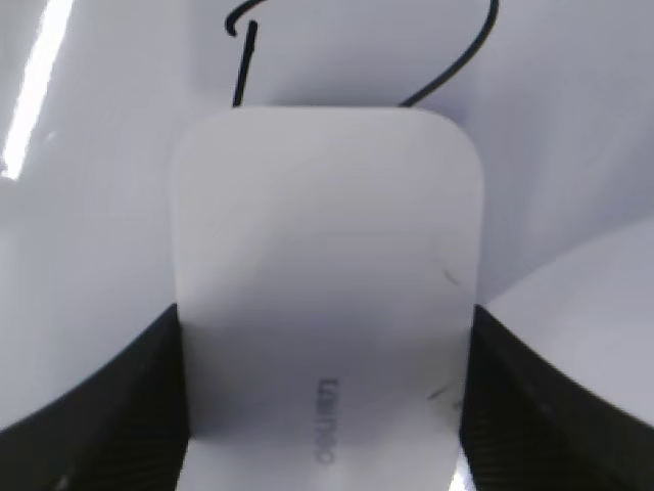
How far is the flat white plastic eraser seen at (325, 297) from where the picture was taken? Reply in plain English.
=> The distance between the camera and the flat white plastic eraser seen at (325, 297) comes out to 4.1 in.
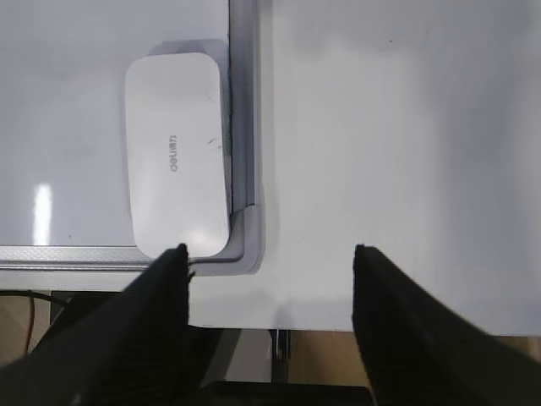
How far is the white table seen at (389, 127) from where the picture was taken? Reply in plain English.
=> The distance between the camera and the white table seen at (389, 127) comes out to 11.6 in.
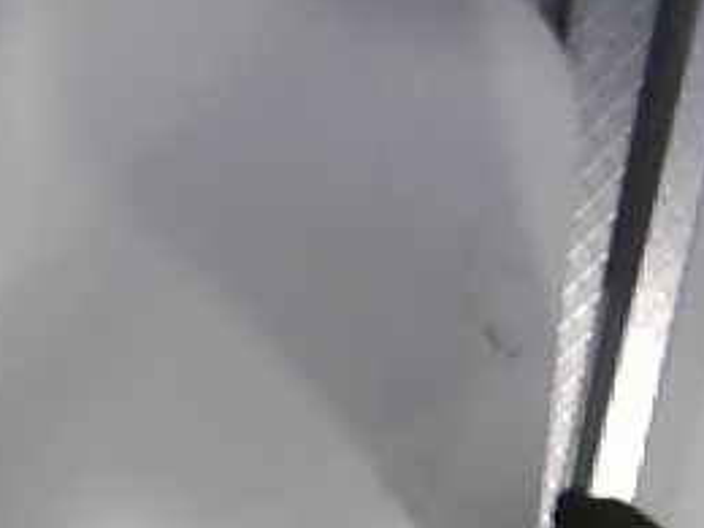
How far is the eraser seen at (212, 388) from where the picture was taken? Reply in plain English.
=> The distance between the camera and the eraser seen at (212, 388) comes out to 4.7 in.
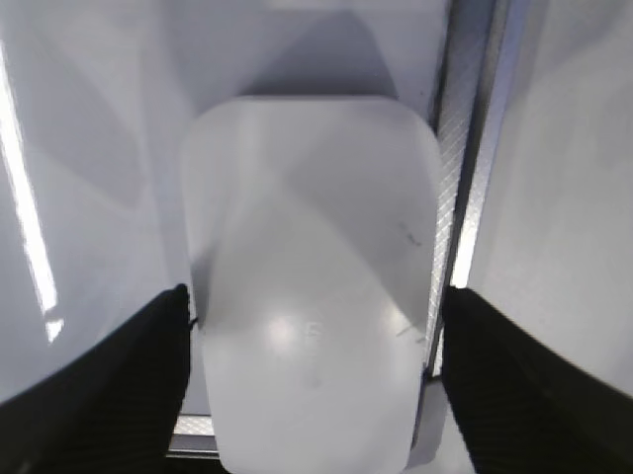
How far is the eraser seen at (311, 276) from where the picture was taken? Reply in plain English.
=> The distance between the camera and the eraser seen at (311, 276) comes out to 4.9 in.
